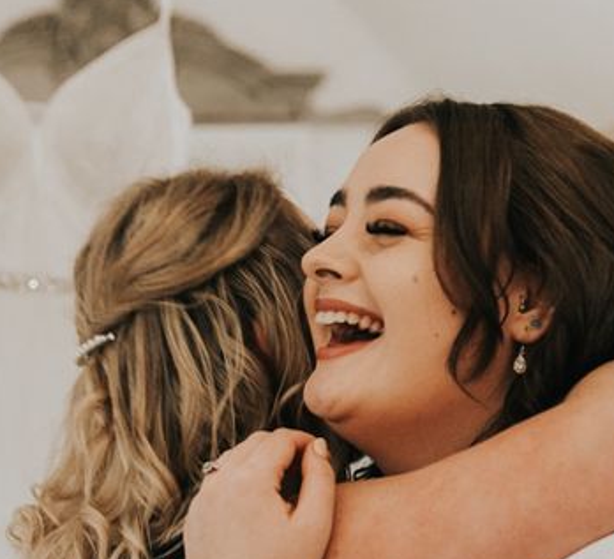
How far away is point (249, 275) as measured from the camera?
1.39m

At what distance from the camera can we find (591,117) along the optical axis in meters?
3.33

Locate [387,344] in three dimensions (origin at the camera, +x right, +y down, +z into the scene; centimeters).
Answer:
(7, 6, 122)

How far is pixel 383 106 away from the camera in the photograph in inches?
160

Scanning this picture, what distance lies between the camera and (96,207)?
77.0 inches

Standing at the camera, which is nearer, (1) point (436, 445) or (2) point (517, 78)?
(1) point (436, 445)

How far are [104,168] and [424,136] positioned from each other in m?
0.78

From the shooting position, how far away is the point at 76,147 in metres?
1.94

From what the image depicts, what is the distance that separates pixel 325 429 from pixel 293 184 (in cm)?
133

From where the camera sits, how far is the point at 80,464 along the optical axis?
1356mm

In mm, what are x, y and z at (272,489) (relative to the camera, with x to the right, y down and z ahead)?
(-27, 162, 1076)

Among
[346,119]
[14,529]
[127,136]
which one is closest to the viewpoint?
[14,529]

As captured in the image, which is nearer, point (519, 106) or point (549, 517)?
point (549, 517)

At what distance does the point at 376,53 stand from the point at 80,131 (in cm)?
222

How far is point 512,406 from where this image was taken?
4.13ft

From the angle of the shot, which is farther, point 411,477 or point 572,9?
point 572,9

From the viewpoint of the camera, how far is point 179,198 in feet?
4.66

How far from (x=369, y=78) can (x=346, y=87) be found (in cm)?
7

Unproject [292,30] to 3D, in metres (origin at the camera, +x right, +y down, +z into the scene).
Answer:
(-0.04, -0.70, 4.02)

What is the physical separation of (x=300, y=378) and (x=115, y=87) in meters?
0.69

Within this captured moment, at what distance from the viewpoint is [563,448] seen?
1.04 meters

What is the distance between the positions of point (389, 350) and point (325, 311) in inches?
3.1

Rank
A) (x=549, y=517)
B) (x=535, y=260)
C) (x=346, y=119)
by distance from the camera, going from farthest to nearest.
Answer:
(x=346, y=119), (x=535, y=260), (x=549, y=517)
